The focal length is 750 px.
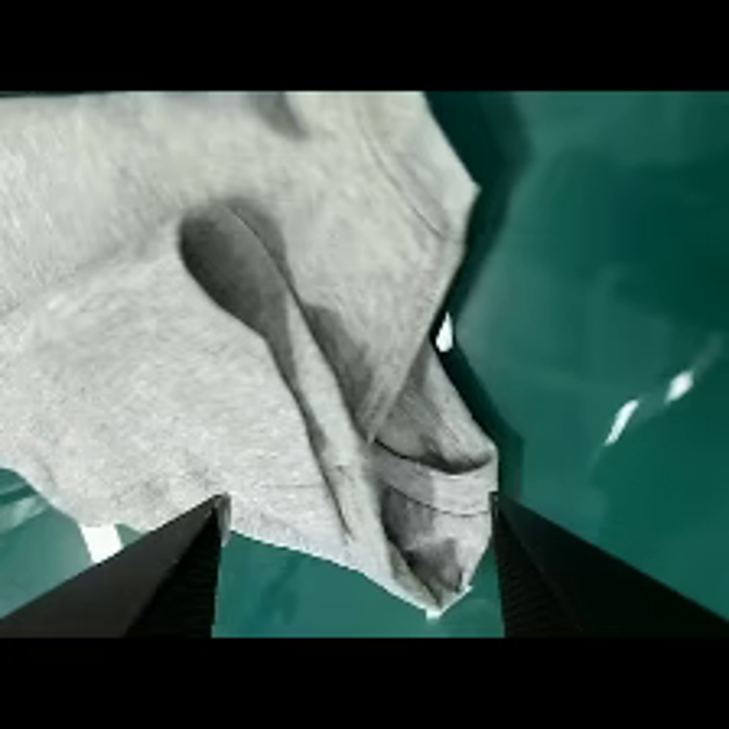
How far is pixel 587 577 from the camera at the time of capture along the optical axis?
4.98 inches

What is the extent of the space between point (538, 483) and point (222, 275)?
0.131 meters

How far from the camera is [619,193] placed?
207mm

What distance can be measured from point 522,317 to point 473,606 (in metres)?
0.130

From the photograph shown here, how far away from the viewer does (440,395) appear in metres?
0.246

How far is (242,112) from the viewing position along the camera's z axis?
0.217 metres

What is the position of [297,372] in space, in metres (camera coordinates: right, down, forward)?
(-0.006, -0.011, 0.249)

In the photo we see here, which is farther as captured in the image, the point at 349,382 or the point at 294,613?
the point at 294,613

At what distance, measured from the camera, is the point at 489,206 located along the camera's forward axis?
0.222 meters

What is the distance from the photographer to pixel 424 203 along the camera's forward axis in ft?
0.694

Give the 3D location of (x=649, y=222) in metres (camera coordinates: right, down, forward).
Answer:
(0.092, -0.051, 0.207)

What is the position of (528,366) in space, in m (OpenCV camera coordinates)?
(0.069, -0.013, 0.242)

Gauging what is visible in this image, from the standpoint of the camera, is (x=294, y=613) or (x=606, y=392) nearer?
(x=606, y=392)

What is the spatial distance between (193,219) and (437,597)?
162 mm

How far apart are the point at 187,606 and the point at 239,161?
141 millimetres

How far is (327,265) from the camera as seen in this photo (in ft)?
0.764

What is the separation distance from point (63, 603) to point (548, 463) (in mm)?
188

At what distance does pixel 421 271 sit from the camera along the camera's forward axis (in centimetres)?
22.1

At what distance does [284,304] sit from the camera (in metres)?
0.240

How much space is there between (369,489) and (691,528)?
0.107m
